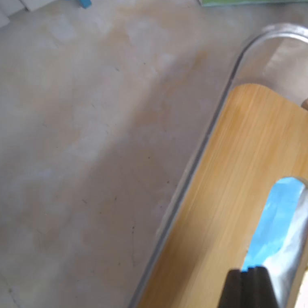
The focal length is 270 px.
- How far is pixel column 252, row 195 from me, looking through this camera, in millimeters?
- The camera is 120 millimeters from pixel column 252, row 195.
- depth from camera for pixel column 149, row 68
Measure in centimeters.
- Its depth is about 19.7 centimeters.
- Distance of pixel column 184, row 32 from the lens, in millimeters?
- Roughly 199 millimeters from the viewpoint.
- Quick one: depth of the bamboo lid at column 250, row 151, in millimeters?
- Roughly 122 millimeters.
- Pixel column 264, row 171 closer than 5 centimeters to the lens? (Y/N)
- N
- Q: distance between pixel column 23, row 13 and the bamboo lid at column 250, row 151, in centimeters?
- Somewhere around 16.9 centimeters.
